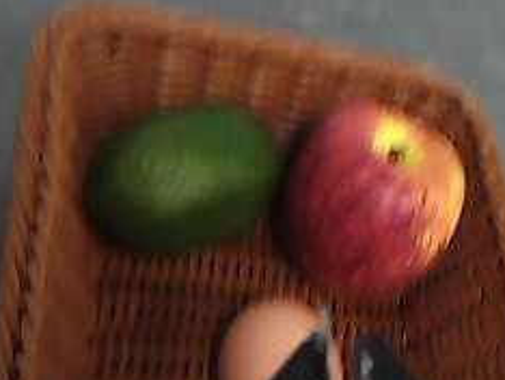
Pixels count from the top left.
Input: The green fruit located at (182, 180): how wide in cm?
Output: 5.1 cm.
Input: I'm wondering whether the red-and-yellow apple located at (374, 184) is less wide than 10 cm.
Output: Yes.
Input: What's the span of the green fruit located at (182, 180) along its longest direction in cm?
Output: 7.6 cm.
